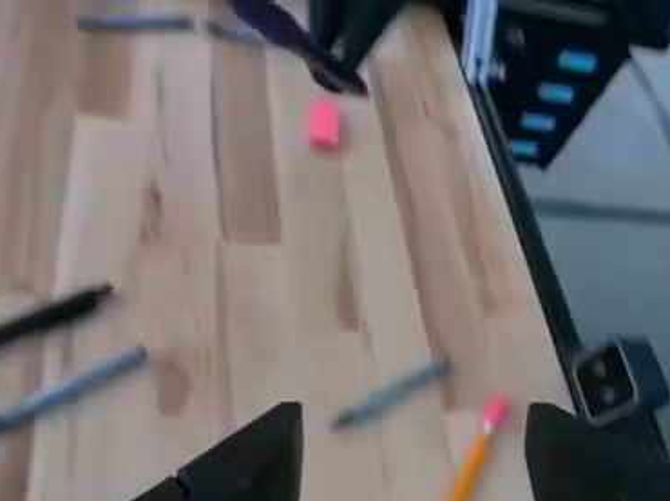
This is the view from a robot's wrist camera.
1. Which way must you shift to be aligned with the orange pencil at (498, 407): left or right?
right
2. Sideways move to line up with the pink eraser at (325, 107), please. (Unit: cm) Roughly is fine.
5 cm to the left
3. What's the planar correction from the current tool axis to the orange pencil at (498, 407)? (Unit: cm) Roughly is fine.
7 cm to the right, then 11 cm down
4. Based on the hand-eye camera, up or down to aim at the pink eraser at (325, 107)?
up
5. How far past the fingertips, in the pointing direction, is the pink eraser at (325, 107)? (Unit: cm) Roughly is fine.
about 39 cm
